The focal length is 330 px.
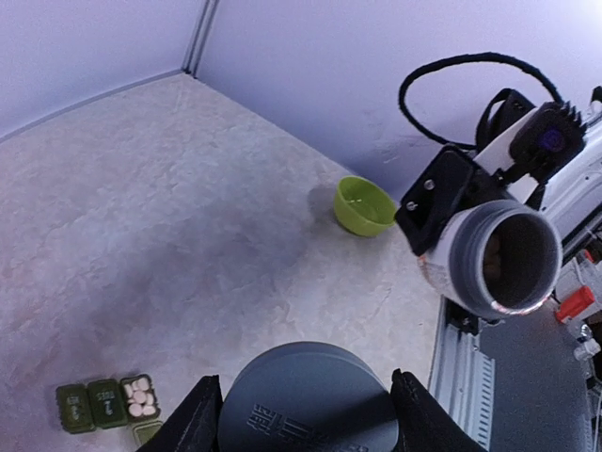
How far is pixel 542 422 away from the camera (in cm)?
40.1

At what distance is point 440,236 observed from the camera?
0.167 meters

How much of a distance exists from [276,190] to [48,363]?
40.5cm

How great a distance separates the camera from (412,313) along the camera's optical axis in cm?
46.7

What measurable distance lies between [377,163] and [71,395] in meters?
0.699

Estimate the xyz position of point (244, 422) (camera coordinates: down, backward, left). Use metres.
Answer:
(0.053, -0.078, 0.016)

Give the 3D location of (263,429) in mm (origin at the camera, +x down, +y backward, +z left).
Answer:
(55, -78, 10)

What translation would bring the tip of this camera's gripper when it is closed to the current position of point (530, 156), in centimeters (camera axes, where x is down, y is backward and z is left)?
(-9.4, -7.8, -14.3)

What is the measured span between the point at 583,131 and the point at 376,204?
0.426 m

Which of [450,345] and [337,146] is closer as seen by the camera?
[450,345]

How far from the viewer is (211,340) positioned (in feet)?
1.051

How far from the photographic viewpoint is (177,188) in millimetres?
443

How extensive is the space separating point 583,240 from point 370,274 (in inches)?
22.18

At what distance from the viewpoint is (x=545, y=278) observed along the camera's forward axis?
0.392 ft

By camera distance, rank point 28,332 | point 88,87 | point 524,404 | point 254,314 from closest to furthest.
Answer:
point 28,332, point 254,314, point 524,404, point 88,87

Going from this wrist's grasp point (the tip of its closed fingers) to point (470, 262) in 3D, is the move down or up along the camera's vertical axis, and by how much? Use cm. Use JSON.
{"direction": "up", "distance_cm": 3.7}

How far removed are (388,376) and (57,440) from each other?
0.366 m

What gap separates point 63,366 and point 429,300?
0.502m

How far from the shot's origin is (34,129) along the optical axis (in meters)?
0.391

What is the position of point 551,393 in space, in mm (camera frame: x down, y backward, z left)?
(322, -458, -482)

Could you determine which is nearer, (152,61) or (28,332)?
(28,332)

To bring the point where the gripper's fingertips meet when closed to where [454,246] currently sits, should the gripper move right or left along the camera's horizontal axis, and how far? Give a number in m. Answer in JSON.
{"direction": "right", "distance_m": 0.062}

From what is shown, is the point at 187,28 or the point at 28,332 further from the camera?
the point at 187,28

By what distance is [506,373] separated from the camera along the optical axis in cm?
44.9

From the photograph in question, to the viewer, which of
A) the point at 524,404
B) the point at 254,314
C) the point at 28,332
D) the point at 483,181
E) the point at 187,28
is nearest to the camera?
the point at 483,181

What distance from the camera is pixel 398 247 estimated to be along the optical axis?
0.561 meters

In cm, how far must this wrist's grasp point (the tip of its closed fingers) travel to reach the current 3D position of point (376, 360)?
32.5
